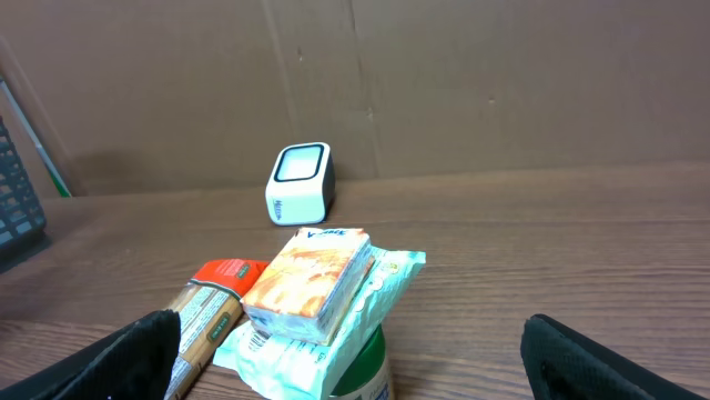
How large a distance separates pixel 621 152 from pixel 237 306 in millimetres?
562

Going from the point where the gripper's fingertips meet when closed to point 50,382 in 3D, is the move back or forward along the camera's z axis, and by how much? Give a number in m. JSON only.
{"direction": "back", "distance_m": 0.036}

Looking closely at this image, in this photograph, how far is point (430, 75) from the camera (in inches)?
21.52

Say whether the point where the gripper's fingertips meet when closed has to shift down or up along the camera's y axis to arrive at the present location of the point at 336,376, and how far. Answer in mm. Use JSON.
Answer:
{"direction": "down", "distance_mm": 59}

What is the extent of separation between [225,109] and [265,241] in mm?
303

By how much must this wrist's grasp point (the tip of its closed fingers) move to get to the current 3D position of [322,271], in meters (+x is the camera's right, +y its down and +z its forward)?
(-0.017, 0.007, 0.112)

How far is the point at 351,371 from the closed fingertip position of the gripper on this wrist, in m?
0.130

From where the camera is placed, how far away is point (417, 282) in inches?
14.91

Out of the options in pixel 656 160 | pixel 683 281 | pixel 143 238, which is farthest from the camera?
pixel 143 238

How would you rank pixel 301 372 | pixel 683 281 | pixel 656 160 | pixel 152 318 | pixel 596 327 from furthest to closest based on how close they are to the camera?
1. pixel 656 160
2. pixel 683 281
3. pixel 596 327
4. pixel 301 372
5. pixel 152 318

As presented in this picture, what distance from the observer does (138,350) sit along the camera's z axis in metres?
0.078

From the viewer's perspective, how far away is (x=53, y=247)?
62.8cm

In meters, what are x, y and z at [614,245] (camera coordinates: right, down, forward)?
(0.276, 0.049, 0.375)

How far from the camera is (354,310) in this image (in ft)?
0.682

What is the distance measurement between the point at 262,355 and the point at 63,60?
0.846m

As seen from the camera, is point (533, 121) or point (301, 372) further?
point (533, 121)

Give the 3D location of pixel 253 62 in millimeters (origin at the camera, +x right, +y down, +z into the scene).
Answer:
(-169, -233, 618)

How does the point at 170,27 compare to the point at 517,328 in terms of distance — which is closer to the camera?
the point at 517,328

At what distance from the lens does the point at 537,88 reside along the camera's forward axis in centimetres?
51.4

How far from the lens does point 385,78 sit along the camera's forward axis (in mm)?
568

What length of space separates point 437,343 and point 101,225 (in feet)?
2.220

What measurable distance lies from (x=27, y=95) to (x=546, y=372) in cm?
109.9

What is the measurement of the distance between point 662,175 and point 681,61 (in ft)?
0.475

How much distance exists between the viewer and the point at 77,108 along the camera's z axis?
2.568 feet

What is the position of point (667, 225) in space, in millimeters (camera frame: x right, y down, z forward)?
(344, 29, 389)

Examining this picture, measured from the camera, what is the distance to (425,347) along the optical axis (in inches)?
11.98

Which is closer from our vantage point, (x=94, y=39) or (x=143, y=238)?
(x=143, y=238)
